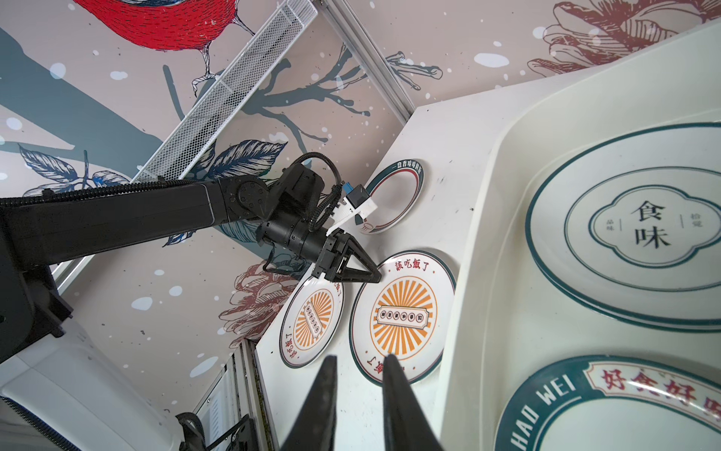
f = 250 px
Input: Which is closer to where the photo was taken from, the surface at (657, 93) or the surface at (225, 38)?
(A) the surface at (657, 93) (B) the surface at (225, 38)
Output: A
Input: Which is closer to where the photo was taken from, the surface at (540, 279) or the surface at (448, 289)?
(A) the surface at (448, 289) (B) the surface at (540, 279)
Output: B
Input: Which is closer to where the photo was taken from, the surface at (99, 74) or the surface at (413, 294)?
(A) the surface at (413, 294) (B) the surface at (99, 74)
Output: A
